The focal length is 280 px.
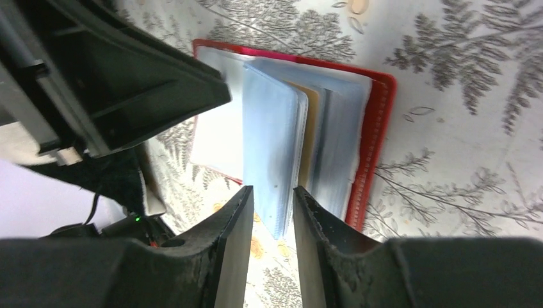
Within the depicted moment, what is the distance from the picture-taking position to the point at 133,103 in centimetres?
15.6

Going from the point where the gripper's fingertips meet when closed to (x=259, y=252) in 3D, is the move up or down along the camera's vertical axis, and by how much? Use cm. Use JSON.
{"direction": "down", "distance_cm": 6.8}

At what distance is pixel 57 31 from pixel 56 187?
25.47 inches

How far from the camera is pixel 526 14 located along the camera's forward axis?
0.09 m

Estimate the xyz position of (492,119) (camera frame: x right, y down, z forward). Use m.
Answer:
(0.081, -0.014, 0.101)

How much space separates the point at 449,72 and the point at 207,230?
0.348ft

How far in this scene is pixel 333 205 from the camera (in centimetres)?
15.4

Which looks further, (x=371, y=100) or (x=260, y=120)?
(x=260, y=120)

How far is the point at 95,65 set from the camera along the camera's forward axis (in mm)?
138

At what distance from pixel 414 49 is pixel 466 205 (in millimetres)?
69

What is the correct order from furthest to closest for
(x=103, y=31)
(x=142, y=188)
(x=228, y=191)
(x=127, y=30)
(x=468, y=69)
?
(x=142, y=188) > (x=228, y=191) > (x=127, y=30) > (x=103, y=31) > (x=468, y=69)

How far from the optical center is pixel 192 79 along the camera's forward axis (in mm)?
162

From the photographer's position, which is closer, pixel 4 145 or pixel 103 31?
pixel 103 31

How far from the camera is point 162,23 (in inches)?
9.40

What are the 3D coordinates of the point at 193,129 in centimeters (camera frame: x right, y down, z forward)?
(-7.4, -2.5, 25.5)

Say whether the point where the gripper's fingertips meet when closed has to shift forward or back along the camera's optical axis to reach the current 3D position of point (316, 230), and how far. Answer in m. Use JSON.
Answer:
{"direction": "back", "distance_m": 0.065}

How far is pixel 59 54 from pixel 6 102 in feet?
0.10

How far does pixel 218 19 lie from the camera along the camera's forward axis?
18.8 centimetres

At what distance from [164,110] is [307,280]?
0.425 feet

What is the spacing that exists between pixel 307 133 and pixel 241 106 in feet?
0.22

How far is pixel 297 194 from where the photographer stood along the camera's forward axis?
0.13 metres

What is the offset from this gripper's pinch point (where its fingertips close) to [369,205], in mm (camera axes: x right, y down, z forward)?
(53, 8, 2)

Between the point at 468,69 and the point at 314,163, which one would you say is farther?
the point at 314,163

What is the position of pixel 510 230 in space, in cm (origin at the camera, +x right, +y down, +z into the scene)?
(9.4, 2.9, 10.9)

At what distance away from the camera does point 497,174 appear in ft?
0.35

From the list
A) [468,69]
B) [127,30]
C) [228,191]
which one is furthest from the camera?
[228,191]

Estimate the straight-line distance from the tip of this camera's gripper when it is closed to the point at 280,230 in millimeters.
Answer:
37
